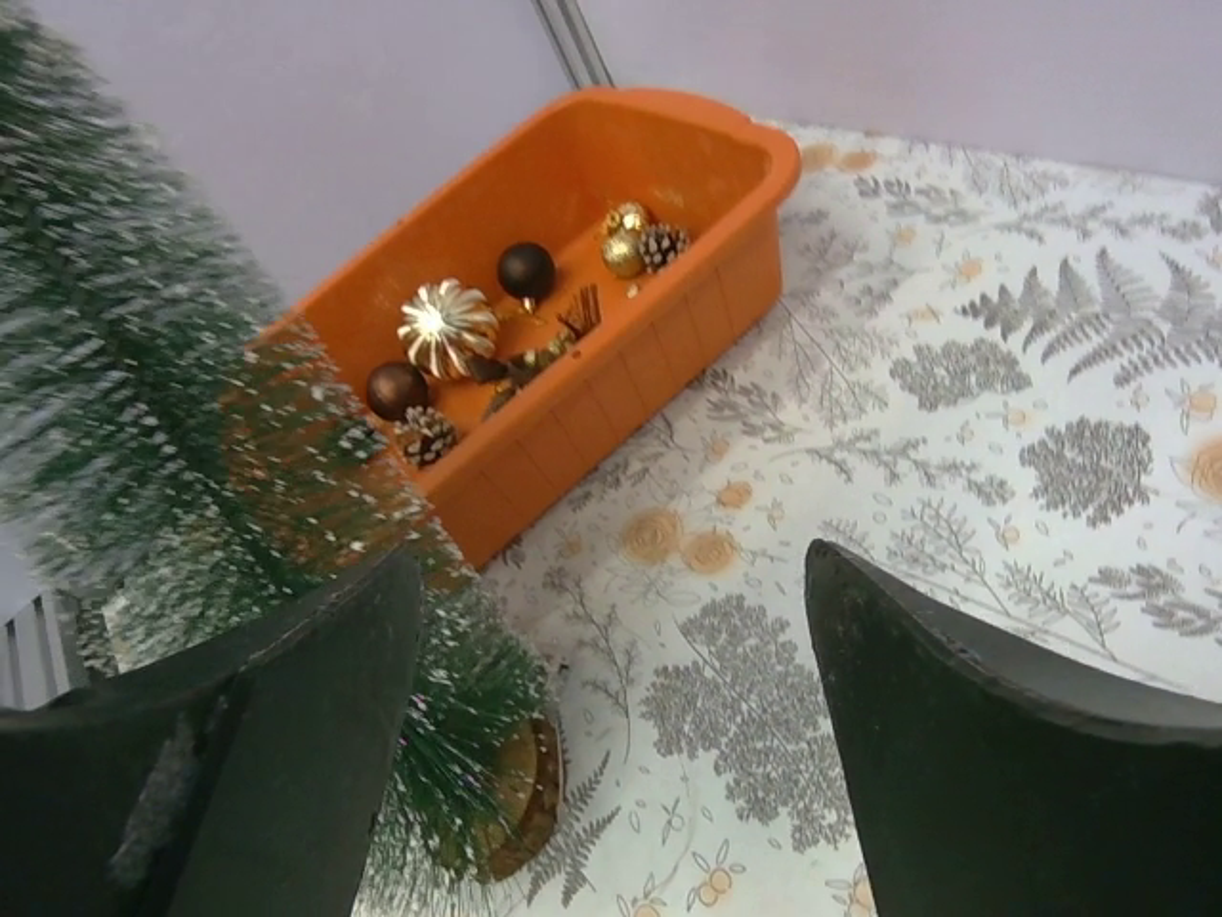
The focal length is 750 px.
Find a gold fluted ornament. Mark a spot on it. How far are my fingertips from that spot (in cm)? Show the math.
Where the fingertips would meet: pixel (609, 564), depth ≈ 14.9 cm
Gold fluted ornament: pixel (451, 325), depth ≈ 54.8 cm
Ahead = object depth - fingertip depth = 54.8 - 14.9 = 39.9 cm
Right of the fingertips ≈ -12.1 cm
Down from the fingertips ≈ -12.3 cm
Straight-line distance = √(ahead² + right² + down²) = √(39.9² + (-12.1)² + (-12.3)²) = 43.5 cm
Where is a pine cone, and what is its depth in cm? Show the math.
Pixel: (426, 430)
Edges: (405, 452), (443, 415)
Size in pixels = √((443 - 405)² + (452 - 415)²) = 53 px
Physical size ≈ 3.7 cm
Depth = focal length × physical size / size in pixels = 750 × 3.7 / 53 = 52.4 cm
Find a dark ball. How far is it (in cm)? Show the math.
Pixel: (396, 386)
Edges: (367, 390), (428, 390)
Size in pixels = 428 - 367 = 61 px
Physical size ≈ 4.6 cm
Depth = focal length × physical size / size in pixels = 750 × 4.6 / 61 = 56.6 cm
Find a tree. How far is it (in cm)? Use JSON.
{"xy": [193, 472], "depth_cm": 22.2}
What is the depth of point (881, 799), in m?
0.107
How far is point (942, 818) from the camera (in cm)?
8.7
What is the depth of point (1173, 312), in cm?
39.3
